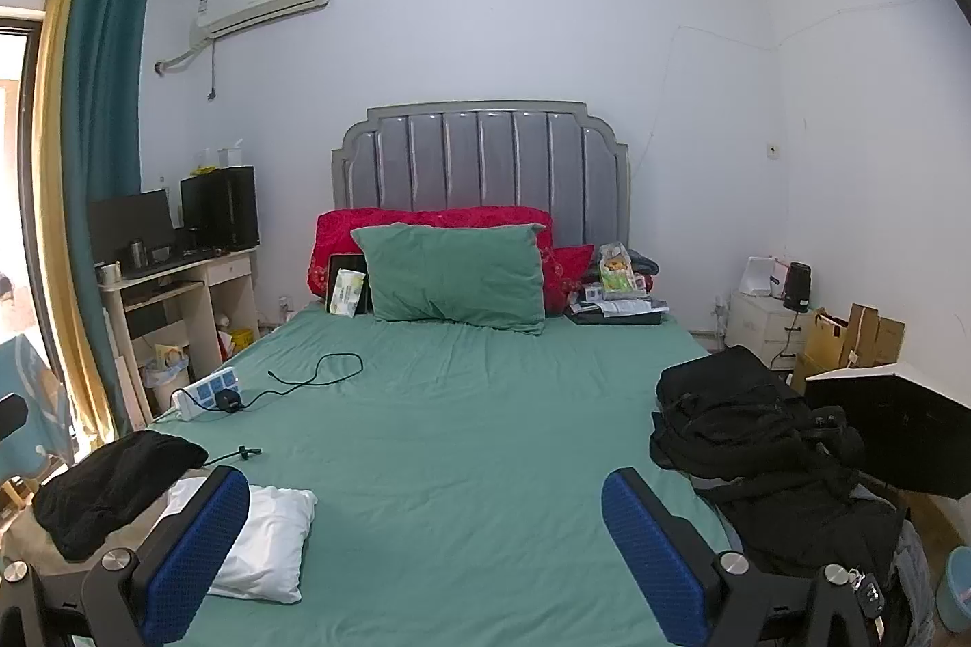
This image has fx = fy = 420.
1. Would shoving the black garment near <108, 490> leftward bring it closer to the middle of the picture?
No
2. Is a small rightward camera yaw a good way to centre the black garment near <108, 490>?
No
